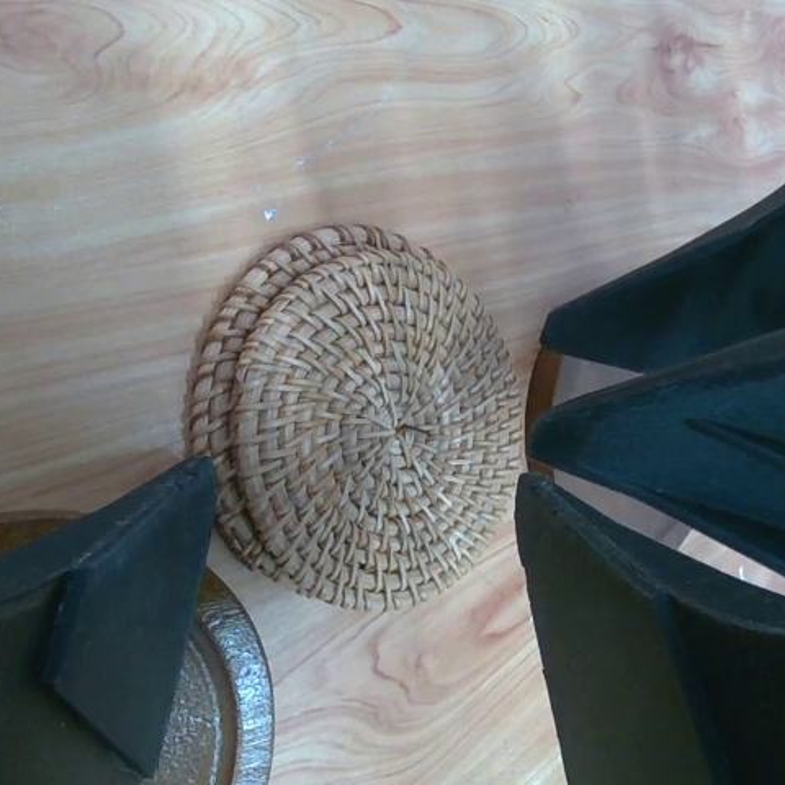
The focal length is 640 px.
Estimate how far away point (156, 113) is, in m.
0.153
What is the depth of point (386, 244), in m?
0.185
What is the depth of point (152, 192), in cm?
15.3
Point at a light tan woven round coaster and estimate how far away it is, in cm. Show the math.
Pixel: (378, 416)
Edges: (363, 251), (388, 607)
Apparent size = √((388 - 363)² + (607 - 251)²) = 357 px
True size ≈ 9.6 cm
Depth = focal length · true size / apparent size = 640 · 9.6 / 357 = 17.2 cm
